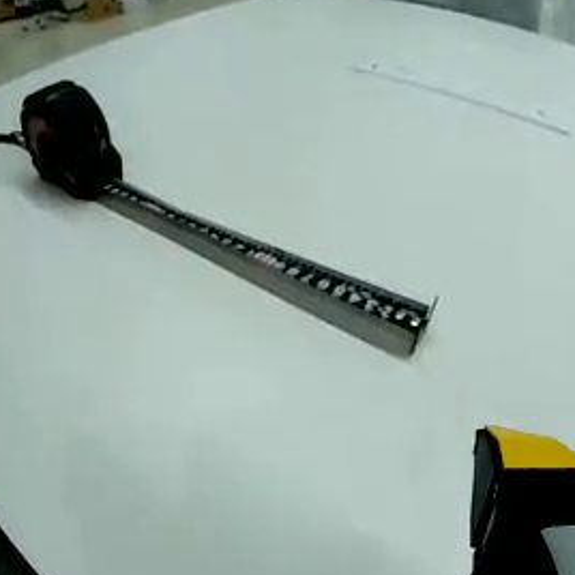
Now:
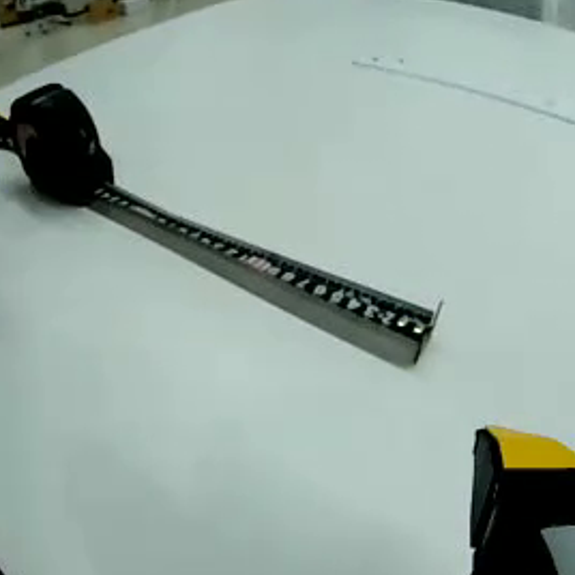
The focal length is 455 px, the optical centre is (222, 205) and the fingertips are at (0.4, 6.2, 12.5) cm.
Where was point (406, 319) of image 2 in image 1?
[404, 312]
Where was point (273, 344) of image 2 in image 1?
[275, 336]
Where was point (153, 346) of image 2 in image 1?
[163, 334]
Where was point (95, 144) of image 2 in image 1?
[106, 141]
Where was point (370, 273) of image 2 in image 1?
[369, 270]
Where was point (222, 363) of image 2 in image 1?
[229, 351]
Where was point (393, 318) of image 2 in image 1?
[391, 312]
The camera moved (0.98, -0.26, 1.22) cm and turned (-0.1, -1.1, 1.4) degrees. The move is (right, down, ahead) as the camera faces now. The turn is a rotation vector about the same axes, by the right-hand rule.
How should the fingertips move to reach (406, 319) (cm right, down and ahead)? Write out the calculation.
In image 1: (404, 312)
Lens distortion: noticeable, but triangulation still works here
Corrected for the turn = (404, 312) rotated by (0.1, 1.1, -1.4) degrees = (417, 307)
Disparity in y = 307 - 319 = -12 px
Pixels from centre = 307 - 205 = 102 px
Depth = (focal length * move down - pixels from centre * move ahead) / disparity = (455 * (-0.26) - 102 * 1.22) / (-12) = (-118.3 - 124.44) / (-12) = -242.74 / (-12) = 20.2 cm
Right of the camera ≈ 8.9 cm
Down from the camera ≈ 5.5 cm
From the fingertips = (right, down, depth) - fingertips = (8.9, 5.5, 20.2) - (0.4, 6.2, 12.5) = (8.5, -0.7, 7.7) cm
If I closed now, would that point be between the fingertips? no
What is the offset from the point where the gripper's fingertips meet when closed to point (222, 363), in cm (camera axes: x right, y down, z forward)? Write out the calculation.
In image 1: (229, 351)
Lens distortion: too large to triangulate
Estimated depth ≈ 20.5 cm
Right of the camera ≈ 0.0 cm
Down from the camera ≈ 7.5 cm
From the fingertips = (right, down, depth) - fingertips = (0.0, 7.5, 20.5) - (0.4, 6.2, 12.5) = (-0.4, 1.3, 8.0) cm
If I closed now, would that point be between the fingertips? no
